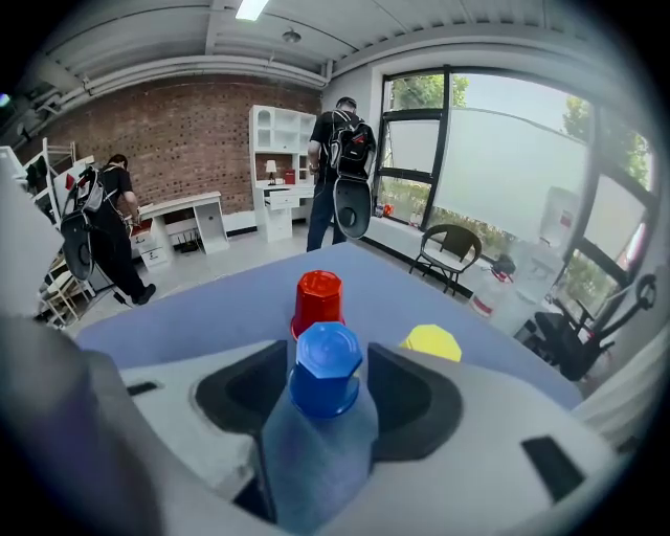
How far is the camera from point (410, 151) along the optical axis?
1.686 metres

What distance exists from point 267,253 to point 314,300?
6.412ft

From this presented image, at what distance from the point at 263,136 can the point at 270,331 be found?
257.8cm

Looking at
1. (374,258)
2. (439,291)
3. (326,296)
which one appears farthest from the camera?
(374,258)

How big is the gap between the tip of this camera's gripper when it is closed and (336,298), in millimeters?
60

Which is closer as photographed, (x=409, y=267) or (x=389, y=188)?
(x=409, y=267)

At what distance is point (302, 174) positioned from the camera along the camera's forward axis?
8.452 feet

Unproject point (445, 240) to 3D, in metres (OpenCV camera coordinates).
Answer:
(1.206, -0.280, 1.365)

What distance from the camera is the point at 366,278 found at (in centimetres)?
31.6

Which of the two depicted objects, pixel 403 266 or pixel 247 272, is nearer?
pixel 247 272

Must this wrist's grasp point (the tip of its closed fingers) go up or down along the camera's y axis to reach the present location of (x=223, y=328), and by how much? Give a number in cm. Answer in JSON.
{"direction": "down", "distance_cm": 3.2}

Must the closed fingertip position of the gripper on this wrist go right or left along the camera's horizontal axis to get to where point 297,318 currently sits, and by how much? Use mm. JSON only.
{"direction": "left", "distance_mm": 27}

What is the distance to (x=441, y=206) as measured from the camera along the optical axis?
1628mm

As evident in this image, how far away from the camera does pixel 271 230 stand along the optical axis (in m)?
2.181

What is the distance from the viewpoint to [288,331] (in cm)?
20.1

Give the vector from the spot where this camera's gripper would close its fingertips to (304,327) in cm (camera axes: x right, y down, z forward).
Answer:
(-1.8, 1.4, 6.6)

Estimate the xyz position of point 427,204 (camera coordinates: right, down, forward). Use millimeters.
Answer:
(1272, -793, 1704)

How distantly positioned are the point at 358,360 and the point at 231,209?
2.780m

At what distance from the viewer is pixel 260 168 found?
2.078 m

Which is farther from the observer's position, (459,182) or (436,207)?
(436,207)

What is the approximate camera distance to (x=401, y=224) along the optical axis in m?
2.046

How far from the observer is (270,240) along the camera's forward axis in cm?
224.3

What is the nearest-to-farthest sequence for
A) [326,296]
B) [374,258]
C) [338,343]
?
[338,343]
[326,296]
[374,258]

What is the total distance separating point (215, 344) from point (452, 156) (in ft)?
7.895

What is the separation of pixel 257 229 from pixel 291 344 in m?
2.787

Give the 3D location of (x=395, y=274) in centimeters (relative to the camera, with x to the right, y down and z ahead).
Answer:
(15.4, 1.5, 33.5)

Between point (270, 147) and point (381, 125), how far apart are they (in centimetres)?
163.4
